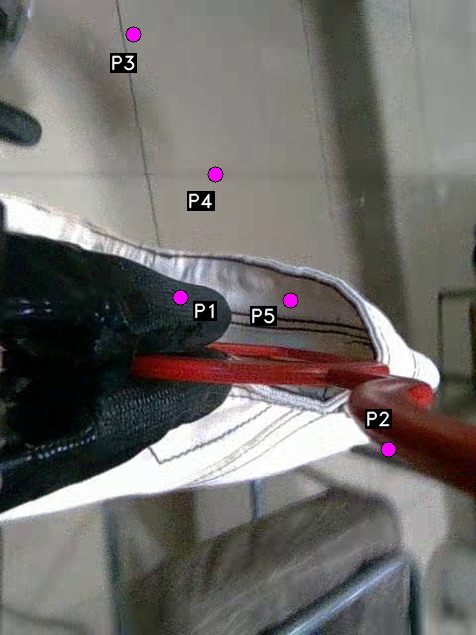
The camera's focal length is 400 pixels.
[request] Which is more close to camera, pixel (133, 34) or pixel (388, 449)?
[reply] pixel (388, 449)
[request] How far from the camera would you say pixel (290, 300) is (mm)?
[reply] 143
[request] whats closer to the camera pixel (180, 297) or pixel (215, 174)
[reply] pixel (180, 297)
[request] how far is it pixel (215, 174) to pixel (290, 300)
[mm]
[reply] 865
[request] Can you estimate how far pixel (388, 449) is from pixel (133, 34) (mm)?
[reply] 1048
